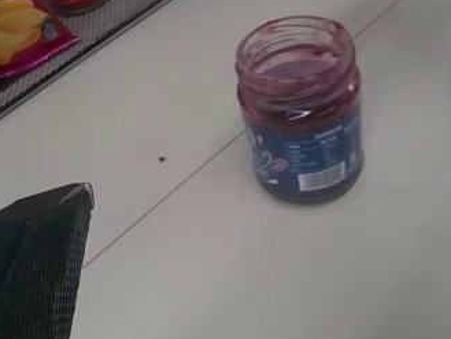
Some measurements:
1. If a curtain were drawn across the photo starting from the right edge, would the jam be hidden before the centre is?
Yes.
2. Drag the jam horizontally toward the nearest side edge of the frame. Which of its sides is at the back, left or right?
Left.
